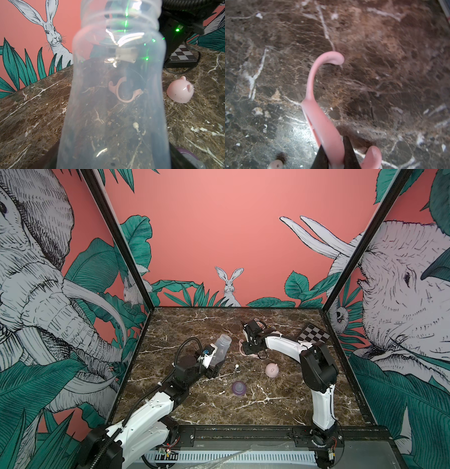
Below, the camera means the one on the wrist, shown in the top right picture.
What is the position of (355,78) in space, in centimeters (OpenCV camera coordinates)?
(2.3, -0.7, 12.4)

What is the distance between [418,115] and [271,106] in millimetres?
197

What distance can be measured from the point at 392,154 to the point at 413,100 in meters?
0.07

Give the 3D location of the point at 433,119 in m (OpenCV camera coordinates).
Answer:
(0.122, 0.041, 0.123)

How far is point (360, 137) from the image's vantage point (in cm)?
12.8

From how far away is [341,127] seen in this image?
128 millimetres

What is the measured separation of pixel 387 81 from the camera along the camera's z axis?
0.12 metres

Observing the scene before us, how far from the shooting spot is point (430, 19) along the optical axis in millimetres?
117

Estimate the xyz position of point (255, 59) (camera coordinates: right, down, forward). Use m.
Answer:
(-0.114, -0.032, 0.128)

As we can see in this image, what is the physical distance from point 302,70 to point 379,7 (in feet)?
0.40

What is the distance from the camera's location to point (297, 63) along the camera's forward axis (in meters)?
0.13

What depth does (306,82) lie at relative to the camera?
12.7 centimetres

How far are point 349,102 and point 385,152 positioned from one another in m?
0.08

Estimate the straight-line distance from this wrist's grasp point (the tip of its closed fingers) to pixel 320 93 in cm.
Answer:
5.7

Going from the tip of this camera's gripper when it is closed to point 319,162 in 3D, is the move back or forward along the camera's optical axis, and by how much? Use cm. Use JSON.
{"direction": "back", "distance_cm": 3.4}

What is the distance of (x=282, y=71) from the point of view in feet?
0.42

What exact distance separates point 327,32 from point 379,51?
69 mm

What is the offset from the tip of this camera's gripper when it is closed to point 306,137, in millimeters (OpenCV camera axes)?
(-41, 17, 37)

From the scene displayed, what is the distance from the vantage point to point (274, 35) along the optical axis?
125mm

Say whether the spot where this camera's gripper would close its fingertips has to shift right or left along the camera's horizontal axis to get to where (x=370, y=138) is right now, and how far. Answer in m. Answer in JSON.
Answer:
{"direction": "right", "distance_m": 0.047}

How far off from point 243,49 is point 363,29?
0.16 m

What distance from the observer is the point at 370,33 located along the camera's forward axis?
121mm
